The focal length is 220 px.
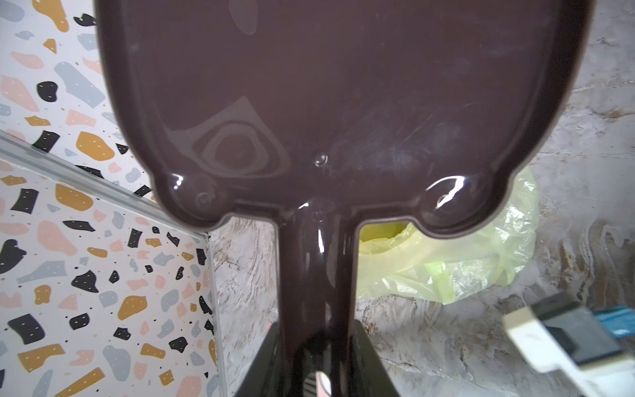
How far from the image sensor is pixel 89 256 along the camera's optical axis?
454 millimetres

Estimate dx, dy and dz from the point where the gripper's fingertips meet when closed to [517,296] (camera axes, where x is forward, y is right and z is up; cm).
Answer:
(22.5, 29.4, -6.5)

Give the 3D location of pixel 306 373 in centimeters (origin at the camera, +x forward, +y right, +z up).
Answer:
(6.8, -0.2, -4.6)

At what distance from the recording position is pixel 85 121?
0.44 metres

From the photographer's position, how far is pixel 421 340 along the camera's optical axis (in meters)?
0.35

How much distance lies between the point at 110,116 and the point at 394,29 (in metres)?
0.59

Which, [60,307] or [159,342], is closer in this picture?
[60,307]

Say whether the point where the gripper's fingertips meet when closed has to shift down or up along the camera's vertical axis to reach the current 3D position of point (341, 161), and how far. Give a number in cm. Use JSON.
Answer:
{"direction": "up", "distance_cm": 6.7}

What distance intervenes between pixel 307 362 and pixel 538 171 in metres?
0.49

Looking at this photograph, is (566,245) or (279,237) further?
(566,245)

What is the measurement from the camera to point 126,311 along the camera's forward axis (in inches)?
18.09

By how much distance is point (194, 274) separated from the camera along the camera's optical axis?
65.0 centimetres

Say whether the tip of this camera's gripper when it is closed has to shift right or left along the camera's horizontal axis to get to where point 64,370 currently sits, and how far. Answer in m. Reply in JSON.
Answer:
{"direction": "left", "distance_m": 0.390}

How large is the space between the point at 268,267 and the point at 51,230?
0.42 meters

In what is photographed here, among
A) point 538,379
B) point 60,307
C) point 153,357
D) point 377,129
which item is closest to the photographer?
point 377,129

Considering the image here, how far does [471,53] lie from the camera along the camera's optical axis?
0.07 meters

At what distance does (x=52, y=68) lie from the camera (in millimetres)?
378

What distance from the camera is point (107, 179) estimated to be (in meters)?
0.53

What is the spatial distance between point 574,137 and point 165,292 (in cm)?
86.5

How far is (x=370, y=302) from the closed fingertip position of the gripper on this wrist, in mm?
346

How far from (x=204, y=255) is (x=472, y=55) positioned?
78.7 cm

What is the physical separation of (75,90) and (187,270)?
17.27 inches

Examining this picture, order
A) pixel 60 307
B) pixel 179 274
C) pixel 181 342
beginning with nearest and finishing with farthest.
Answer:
1. pixel 60 307
2. pixel 181 342
3. pixel 179 274

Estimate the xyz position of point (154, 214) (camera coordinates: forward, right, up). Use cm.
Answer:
(62.0, -44.2, -1.1)

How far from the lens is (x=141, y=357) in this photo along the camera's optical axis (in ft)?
1.44

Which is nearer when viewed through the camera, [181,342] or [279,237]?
[279,237]

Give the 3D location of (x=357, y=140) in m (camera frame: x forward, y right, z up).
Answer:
(0.080, 0.016, 0.023)
